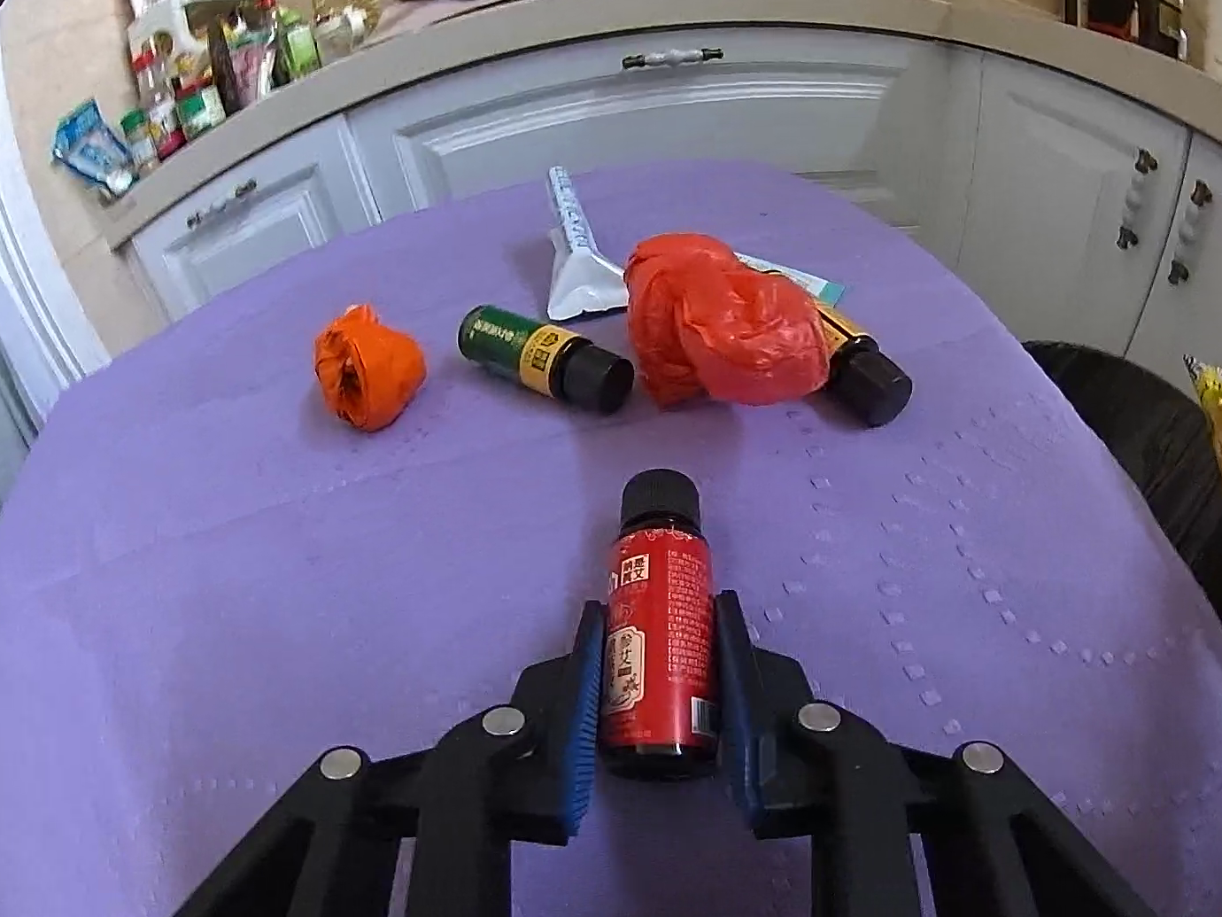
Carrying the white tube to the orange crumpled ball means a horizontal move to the left in the frame.
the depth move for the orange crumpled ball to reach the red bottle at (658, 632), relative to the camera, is closer
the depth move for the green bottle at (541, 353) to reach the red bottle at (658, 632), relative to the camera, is closer
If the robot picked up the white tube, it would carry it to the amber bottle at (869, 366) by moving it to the right in the frame.
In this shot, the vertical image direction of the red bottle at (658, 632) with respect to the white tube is down.
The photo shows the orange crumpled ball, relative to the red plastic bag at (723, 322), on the left.
